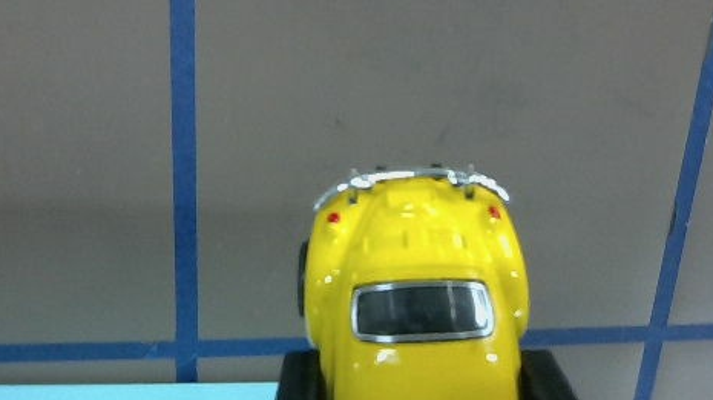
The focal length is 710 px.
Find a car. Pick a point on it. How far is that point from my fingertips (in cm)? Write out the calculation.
Where the fingertips would meet: pixel (419, 396), depth ≈ 16.0 cm
Car: pixel (414, 281), depth ≈ 13.4 cm
Ahead = object depth − fingertip depth = 13.4 − 16.0 = -2.6 cm
Right of the fingertips ≈ -0.3 cm
Down from the fingertips ≈ -3.2 cm
Distance = √(ahead² + right² + down²) = √((-2.6)² + (-0.3)² + (-3.2)²) = 4.1 cm
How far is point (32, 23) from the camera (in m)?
0.285
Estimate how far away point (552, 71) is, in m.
0.321
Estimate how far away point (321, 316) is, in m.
0.143
